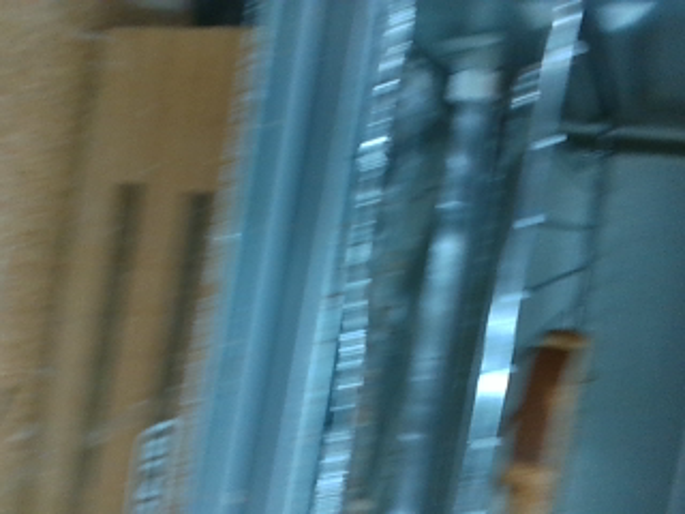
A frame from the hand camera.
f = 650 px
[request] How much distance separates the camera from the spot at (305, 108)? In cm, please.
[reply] 16.5 cm
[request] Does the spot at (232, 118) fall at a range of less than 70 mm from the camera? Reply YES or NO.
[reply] NO
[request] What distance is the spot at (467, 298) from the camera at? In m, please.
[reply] 0.277 m
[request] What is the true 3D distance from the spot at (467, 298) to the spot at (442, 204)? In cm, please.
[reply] 4.1 cm
